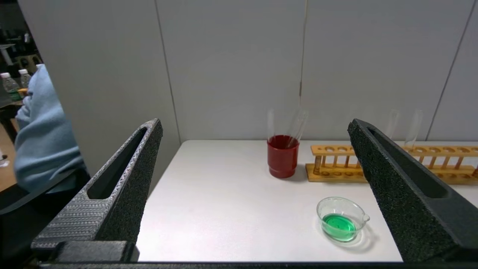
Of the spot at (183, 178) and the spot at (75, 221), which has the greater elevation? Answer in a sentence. It's the spot at (75, 221).
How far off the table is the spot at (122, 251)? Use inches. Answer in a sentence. Its height is 13.4 inches.
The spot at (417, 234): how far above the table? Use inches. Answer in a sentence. Its height is 12.8 inches.
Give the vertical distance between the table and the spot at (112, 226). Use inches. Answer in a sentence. Its height is 13.2 inches.
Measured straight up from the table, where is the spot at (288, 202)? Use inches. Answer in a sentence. Its height is 0.0 inches.
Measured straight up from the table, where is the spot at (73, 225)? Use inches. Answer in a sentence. It's 13.5 inches up.
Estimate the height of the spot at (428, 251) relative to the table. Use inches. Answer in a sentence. It's 12.8 inches up.
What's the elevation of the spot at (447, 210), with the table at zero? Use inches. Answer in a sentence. Its height is 13.2 inches.
